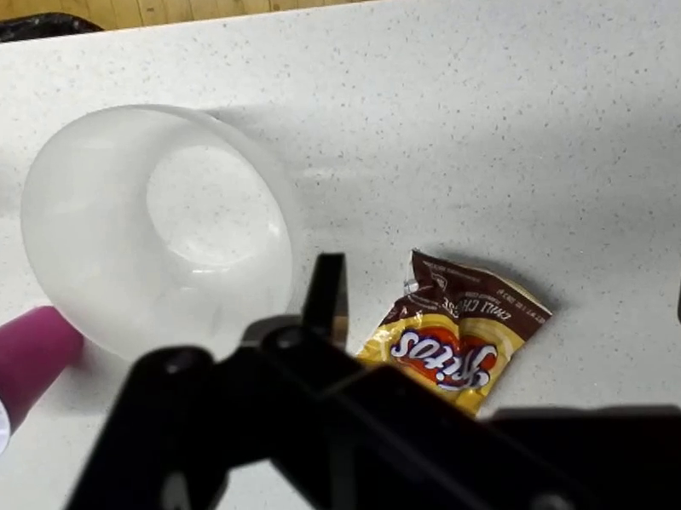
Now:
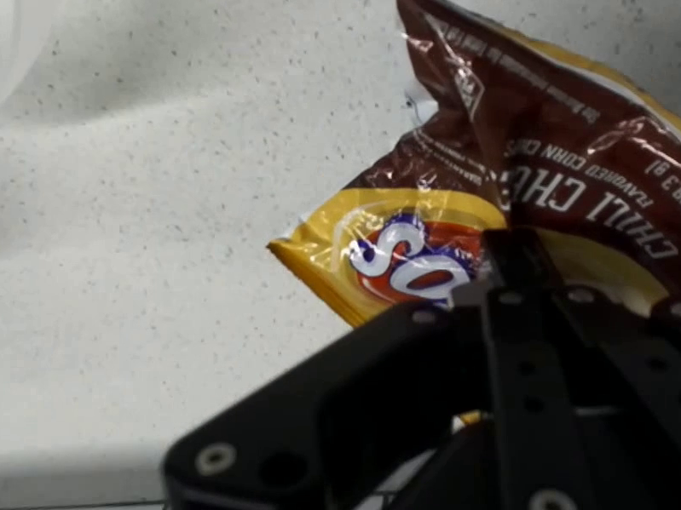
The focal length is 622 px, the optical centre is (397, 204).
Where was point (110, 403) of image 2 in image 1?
out of view
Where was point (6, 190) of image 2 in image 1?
hidden
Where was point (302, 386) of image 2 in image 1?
on the gripper
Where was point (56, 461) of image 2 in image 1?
out of view
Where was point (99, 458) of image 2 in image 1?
out of view
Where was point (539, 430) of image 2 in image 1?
on the gripper
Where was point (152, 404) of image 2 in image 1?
out of view
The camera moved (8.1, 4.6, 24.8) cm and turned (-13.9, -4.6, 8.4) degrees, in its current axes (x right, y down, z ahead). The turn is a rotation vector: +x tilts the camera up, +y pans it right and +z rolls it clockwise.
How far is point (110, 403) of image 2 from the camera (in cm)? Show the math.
Same point in image 1: out of view, so can't triangulate
Estimated depth ≈ 47.8 cm
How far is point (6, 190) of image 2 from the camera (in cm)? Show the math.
Same point in image 1: hidden, so can't triangulate
Estimated depth ≈ 36.7 cm
